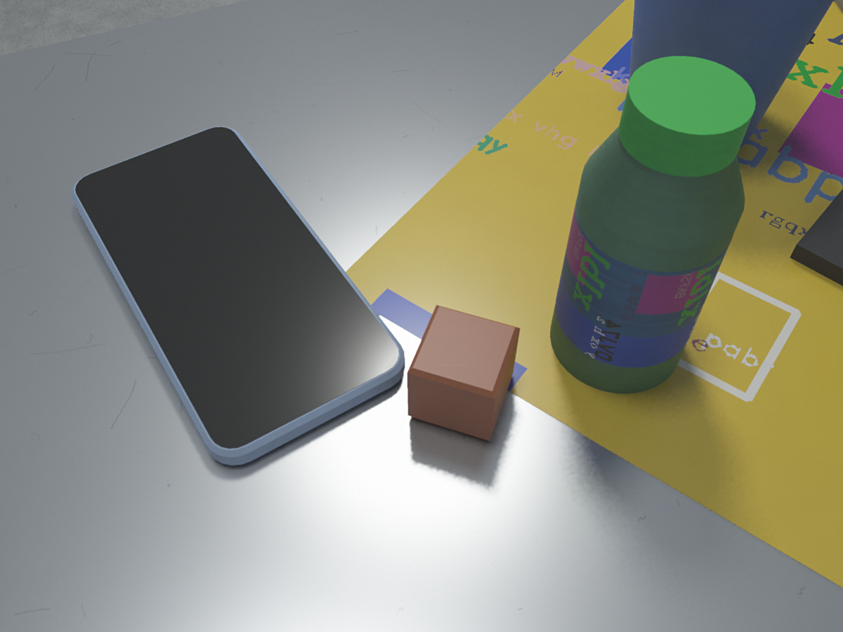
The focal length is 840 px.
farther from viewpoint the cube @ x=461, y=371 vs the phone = the phone
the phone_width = 6.8 cm
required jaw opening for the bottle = 4.2 cm
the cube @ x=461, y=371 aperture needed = 2.9 cm
